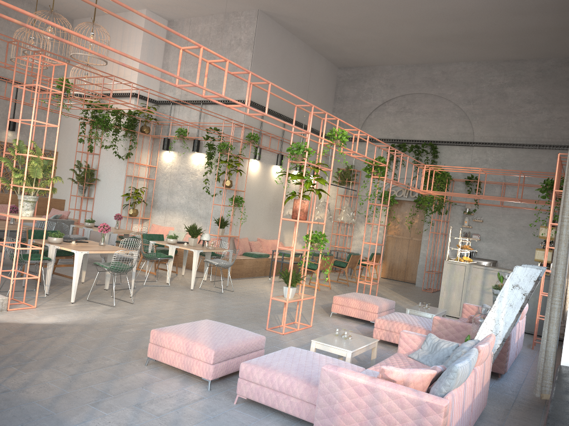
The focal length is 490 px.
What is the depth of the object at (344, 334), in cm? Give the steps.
Edges: (335, 332), (351, 336)
True size ~ 20.6 cm
Size in the image = sqrt((351 - 335)**2 + (336 - 332)**2) = 16 px
Depth = focal length * true size / size in the image = 490 * 20.6 / 16 = 630.9 cm
